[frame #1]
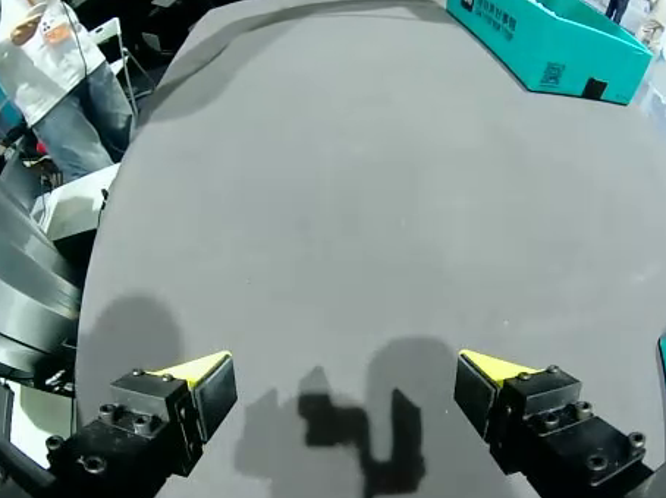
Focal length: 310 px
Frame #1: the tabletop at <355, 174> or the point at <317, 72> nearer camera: the tabletop at <355, 174>
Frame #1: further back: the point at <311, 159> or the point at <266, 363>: the point at <311, 159>
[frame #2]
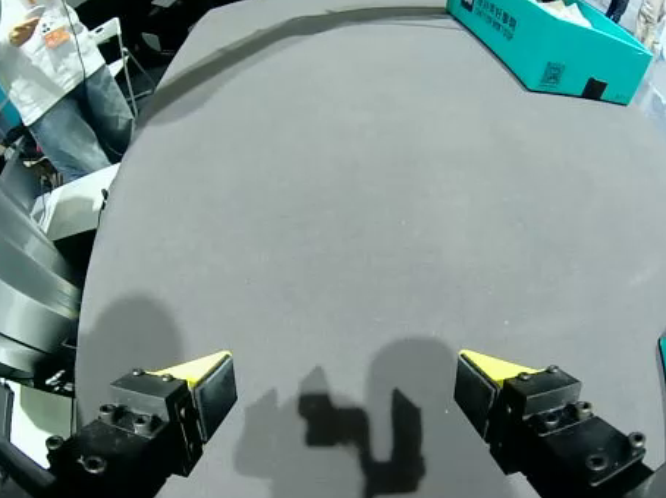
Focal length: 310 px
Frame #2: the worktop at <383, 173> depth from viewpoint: 30.4 cm
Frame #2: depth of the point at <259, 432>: 20.0 cm
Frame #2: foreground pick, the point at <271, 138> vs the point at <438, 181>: the point at <438, 181>
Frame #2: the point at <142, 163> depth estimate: 35.3 cm
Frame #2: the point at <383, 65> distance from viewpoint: 40.8 cm
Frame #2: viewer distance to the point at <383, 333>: 23.0 cm
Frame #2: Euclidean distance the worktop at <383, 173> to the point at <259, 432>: 26.1 cm
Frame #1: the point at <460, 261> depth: 25.2 cm
